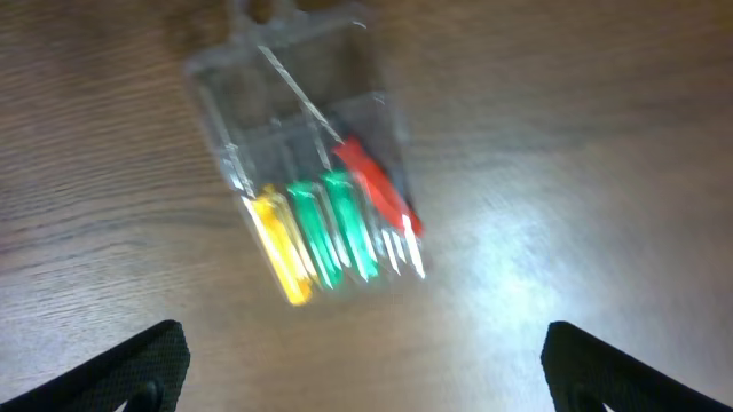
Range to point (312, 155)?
roughly 158mm
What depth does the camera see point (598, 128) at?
roughly 158mm
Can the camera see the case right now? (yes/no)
yes
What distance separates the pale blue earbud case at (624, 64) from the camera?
I don't see the pale blue earbud case anywhere in the frame.
